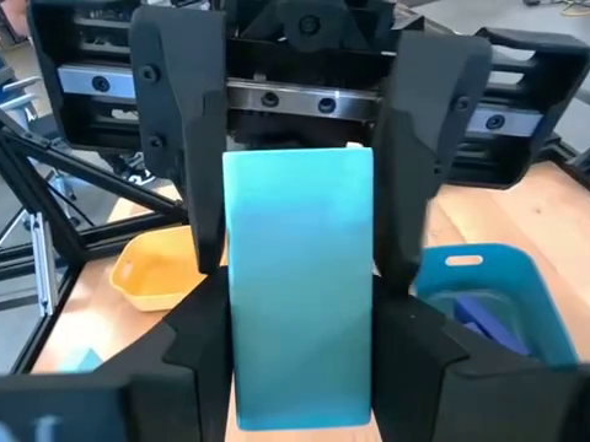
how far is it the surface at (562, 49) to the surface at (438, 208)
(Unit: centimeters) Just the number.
41.7
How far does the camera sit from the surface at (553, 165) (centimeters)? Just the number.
56.3
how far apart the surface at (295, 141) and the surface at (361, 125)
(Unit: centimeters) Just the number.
2.5
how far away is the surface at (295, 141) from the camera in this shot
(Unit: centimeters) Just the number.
15.0
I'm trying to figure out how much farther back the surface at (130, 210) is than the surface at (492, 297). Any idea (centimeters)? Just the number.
29.0
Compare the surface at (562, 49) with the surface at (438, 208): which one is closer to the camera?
surface at (562, 49)
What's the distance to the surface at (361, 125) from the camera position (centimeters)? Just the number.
14.9
